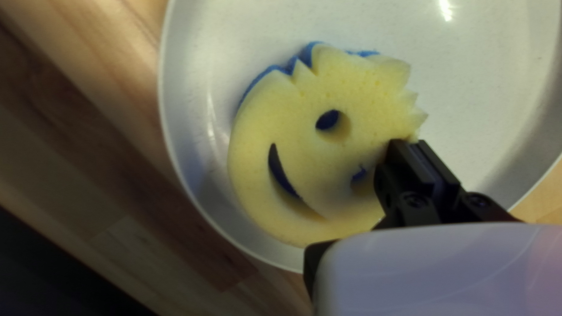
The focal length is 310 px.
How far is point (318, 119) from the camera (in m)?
0.163
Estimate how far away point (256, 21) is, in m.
0.156
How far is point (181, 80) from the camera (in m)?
0.154
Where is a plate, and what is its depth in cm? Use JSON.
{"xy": [193, 77], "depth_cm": 16.0}
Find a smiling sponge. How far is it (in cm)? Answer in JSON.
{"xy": [299, 105], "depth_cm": 14.8}
